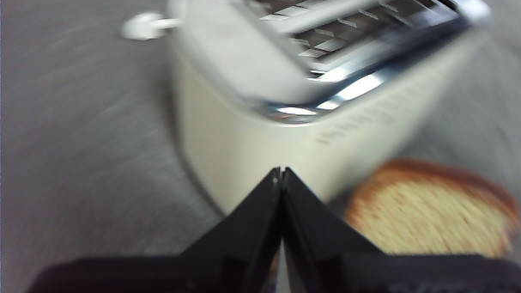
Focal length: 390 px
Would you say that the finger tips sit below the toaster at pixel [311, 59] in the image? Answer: Yes.
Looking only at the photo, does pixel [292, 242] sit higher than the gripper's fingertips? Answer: No.
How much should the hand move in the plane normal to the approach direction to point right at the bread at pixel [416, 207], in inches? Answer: Move 4 in to the right and 4 in down.
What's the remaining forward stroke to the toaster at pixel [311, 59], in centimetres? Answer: Approx. 13 cm.
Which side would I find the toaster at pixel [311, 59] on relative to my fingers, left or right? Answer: Should be right.
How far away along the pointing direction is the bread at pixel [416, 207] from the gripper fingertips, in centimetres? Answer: I'd say 13 cm.
